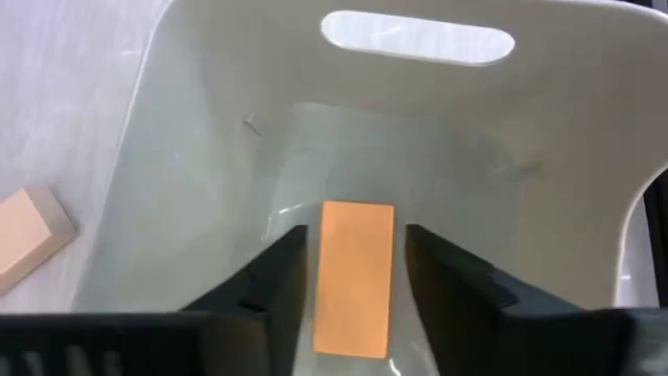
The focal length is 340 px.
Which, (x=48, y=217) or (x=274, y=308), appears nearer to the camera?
(x=274, y=308)

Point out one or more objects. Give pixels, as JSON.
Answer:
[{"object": "tan block", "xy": [353, 281]}]

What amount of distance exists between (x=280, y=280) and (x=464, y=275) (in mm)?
39

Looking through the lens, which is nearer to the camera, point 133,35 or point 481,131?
point 481,131

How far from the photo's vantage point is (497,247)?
0.151m

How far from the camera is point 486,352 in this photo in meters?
0.065

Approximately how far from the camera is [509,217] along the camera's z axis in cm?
15.2

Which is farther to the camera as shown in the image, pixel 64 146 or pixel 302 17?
pixel 64 146

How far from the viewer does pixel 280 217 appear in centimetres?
16.3

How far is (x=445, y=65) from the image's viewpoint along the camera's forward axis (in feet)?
0.393

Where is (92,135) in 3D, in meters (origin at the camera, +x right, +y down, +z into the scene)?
(-0.126, -0.027, 0.176)

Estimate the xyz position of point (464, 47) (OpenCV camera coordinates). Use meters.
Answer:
(0.064, -0.069, 0.168)

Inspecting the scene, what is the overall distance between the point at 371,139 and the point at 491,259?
2.97 inches

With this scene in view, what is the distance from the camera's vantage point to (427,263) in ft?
0.293

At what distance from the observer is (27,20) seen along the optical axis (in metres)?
0.187

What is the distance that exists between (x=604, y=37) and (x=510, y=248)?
0.296 ft

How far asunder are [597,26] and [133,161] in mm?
132

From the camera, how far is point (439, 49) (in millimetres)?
168
